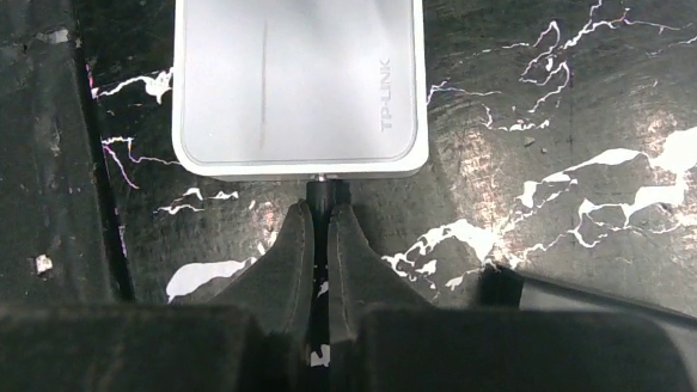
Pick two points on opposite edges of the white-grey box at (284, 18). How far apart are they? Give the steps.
Real span ≈ 6.7 cm
Endpoints: (176, 18), (422, 18)
Span in the image = 422 − 176 = 246 px
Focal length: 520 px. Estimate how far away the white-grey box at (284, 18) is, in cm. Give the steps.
Distance from the camera = focal length × real span / span in the image = 520 × 6.7 / 246 = 14.2 cm
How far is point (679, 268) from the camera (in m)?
0.148
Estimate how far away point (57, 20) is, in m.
0.180
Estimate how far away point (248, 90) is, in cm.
14.1
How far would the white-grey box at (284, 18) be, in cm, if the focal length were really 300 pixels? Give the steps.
Distance from the camera = focal length × real span / span in the image = 300 × 6.7 / 246 = 8.2 cm
